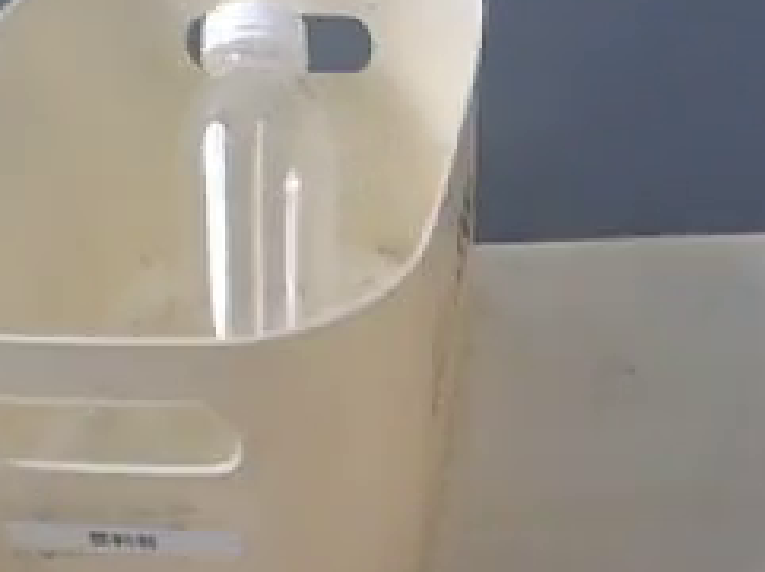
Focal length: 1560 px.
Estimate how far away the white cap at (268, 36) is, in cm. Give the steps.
Physical size ~ 4.0 cm
Edge pixels: (201, 36), (306, 36)
Size in the image = 306 - 201 = 105 px
Distance = focal length * physical size / size in the image = 1560 * 4.0 / 105 = 59.4 cm
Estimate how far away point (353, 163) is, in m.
0.632
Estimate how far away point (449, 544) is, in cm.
54.3
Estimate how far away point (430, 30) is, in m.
0.587
